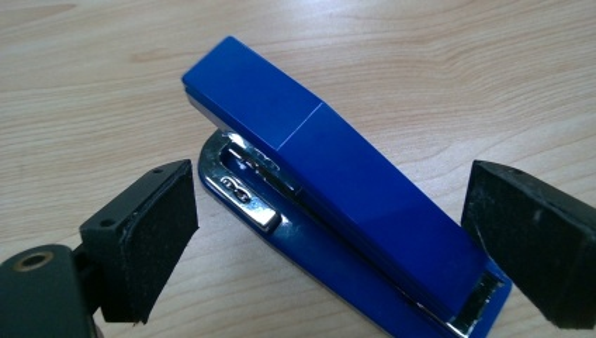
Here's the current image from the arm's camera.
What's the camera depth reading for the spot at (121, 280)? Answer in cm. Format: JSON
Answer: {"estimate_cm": 6.3}
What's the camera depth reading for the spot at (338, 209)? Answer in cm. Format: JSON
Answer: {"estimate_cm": 8.6}
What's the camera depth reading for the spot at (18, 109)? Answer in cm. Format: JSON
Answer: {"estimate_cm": 16.3}
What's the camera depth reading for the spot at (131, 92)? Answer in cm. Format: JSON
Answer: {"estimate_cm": 16.4}
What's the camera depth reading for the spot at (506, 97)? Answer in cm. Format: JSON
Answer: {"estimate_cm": 15.3}
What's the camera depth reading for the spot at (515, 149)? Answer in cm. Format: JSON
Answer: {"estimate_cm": 14.3}
